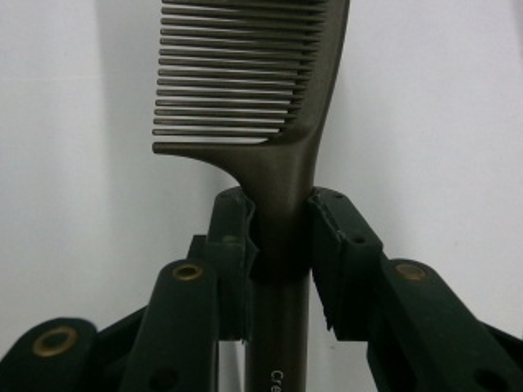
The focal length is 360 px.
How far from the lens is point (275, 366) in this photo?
0.096 meters

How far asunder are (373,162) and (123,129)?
0.109 metres

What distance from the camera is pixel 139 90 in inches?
5.73

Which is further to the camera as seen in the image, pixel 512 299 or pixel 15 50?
pixel 512 299

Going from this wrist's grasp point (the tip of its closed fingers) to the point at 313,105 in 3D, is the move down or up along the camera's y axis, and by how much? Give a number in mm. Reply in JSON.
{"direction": "up", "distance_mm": 31}

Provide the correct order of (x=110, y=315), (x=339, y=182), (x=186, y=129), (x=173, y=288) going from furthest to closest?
(x=339, y=182), (x=110, y=315), (x=186, y=129), (x=173, y=288)

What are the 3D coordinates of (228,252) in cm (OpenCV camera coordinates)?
(-0.7, 1.2, 7.4)

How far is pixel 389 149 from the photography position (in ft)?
0.538

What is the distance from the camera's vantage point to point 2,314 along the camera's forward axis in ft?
0.421

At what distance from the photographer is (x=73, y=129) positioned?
0.457ft

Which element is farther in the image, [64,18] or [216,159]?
[64,18]

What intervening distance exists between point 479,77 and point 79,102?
0.186 meters

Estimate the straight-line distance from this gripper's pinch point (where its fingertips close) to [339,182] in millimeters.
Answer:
55

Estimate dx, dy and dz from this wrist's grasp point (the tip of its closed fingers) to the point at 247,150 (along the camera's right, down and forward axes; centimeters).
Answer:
(-0.9, -1.8, -1.9)

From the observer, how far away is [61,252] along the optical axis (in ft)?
0.440

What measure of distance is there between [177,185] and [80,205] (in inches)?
1.50

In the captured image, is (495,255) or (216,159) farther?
(495,255)

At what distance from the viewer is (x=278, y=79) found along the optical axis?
0.313ft

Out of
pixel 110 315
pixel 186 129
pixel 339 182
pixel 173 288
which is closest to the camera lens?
pixel 173 288

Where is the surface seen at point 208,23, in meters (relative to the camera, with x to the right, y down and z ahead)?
(-0.014, -0.045, 0.091)

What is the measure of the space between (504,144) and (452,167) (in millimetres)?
32

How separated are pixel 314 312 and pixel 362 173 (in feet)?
0.209

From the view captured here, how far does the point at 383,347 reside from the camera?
0.068 meters

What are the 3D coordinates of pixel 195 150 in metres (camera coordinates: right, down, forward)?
(-0.018, -0.012, 0.093)

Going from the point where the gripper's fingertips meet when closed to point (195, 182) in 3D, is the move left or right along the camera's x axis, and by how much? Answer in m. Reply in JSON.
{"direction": "left", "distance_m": 0.032}

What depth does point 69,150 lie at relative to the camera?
138 mm

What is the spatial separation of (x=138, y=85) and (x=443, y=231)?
5.88 inches
